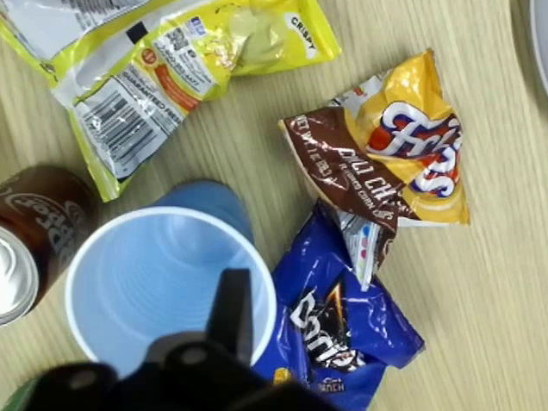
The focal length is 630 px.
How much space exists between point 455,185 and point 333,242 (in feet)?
0.26

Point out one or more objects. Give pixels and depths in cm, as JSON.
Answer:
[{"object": "yellow snack bag", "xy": [160, 37], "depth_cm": 32.3}, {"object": "Dr Pepper can", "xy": [5, 246], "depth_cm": 28.8}]

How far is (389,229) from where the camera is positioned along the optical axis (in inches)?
12.98

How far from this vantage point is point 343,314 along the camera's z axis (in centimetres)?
35.9

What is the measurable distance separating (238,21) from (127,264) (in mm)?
137

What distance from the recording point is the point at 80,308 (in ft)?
0.94

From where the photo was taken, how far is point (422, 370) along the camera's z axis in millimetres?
427

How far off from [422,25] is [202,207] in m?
0.17

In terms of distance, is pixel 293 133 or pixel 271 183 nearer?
pixel 293 133

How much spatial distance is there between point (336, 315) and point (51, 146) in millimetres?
196

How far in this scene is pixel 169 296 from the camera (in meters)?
0.35

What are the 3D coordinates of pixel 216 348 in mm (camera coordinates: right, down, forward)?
(-11, 27, 118)

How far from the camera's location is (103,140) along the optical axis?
1.066 feet

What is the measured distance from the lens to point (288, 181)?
39.0 cm

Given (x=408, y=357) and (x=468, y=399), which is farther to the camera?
(x=468, y=399)

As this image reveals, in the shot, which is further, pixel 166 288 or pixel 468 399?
pixel 468 399

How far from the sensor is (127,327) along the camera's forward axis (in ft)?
1.02

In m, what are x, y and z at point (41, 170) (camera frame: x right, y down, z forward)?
(-0.135, -0.020, 0.374)
